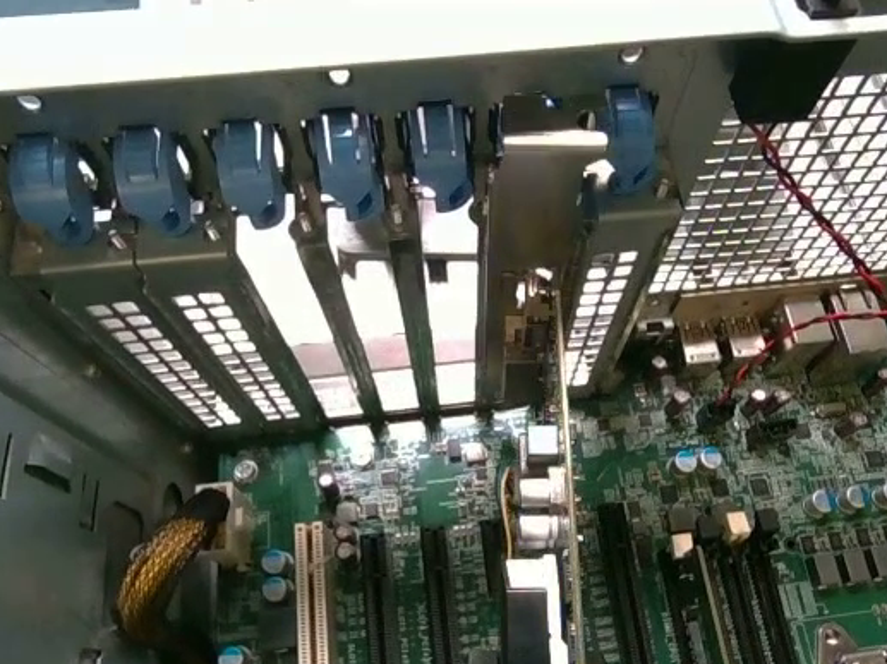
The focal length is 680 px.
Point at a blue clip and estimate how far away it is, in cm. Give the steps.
Position in the image: (151, 179)
Opposite edges: (117, 189), (181, 174)
Size in the image = sqrt((181 - 117)**2 + (189 - 174)**2) = 66 px
Actual size ~ 1.3 cm
Depth = focal length * actual size / size in the image = 680 * 1.3 / 66 = 13.4 cm
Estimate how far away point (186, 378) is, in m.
0.198
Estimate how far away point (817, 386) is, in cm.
25.7
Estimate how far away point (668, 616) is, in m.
0.226
